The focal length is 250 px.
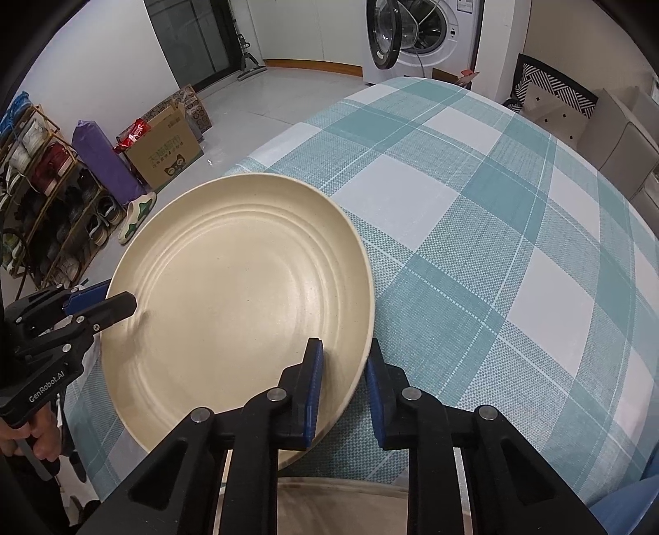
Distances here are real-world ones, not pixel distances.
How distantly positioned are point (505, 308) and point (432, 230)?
0.07 m

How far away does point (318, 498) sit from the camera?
84mm

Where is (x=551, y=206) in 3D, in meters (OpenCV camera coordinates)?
(0.198, -0.074, 0.168)

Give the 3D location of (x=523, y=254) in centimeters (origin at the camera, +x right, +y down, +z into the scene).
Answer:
(13.5, -2.3, 15.1)

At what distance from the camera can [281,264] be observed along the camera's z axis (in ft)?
0.51

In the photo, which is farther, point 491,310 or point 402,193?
point 402,193

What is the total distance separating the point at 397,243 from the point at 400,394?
0.11 meters

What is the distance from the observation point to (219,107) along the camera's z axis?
1.25 metres

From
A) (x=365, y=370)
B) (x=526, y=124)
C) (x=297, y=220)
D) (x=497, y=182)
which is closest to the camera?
(x=365, y=370)

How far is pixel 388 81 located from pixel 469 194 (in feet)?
0.83

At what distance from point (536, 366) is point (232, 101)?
1.95 m

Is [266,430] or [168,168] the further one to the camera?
[168,168]

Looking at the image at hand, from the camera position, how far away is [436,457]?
5.0cm

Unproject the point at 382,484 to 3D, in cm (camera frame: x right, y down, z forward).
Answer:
(1.7, 8.3, 8.0)

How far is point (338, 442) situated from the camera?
0.381ft

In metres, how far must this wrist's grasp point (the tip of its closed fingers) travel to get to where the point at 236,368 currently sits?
0.07

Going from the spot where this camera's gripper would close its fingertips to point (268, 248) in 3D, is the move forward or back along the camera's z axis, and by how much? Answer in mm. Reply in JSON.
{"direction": "forward", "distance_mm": 32}

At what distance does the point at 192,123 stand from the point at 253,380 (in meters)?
1.46

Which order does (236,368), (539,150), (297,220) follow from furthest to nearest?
(539,150) > (297,220) > (236,368)

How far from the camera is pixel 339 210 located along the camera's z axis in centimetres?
14.0

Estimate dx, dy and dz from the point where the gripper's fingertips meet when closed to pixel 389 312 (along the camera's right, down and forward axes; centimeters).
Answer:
(2.7, -2.1, 1.5)

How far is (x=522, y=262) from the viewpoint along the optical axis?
14.9 centimetres

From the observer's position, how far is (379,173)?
0.19 meters

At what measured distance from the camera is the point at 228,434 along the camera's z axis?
0.06 m

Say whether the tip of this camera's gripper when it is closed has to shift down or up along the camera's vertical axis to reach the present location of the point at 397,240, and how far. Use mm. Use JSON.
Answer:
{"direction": "up", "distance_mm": 66}

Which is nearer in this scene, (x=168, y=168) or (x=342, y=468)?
(x=342, y=468)
